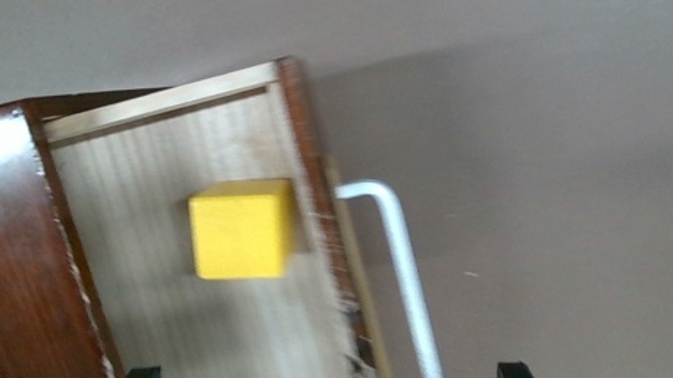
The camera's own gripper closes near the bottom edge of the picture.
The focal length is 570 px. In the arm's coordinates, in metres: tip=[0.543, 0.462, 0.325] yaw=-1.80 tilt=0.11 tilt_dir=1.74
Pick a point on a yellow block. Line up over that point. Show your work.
Yellow block: at (241, 218)
Where the gripper would land: (392, 177)
Offset right in the picture ≈ -0.072 m
Offset up in the picture ≈ 0.010 m (measured parallel to the ground, though from here the point appears below the landing spot)
Picture right, in the arm's axes = (cos(yaw), sin(yaw)) = (cos(-1.80), sin(-1.80)) = (-0.227, -0.974)
Picture up, in the arm's axes = (-sin(yaw), cos(yaw)) = (0.974, -0.227)
Move = offset right × picture right + offset up × picture up = -0.072 × (-0.227, -0.974) + 0.010 × (0.974, -0.227) = (0.026, 0.068) m
Target = tip + move = (0.543, 0.462) + (0.026, 0.068) = (0.569, 0.530) m
Distance to move = √(0.026² + 0.068²) = 0.073 m
Lined up before moving (within 0.02 m)? 0.073 ≥ 0.02, so no
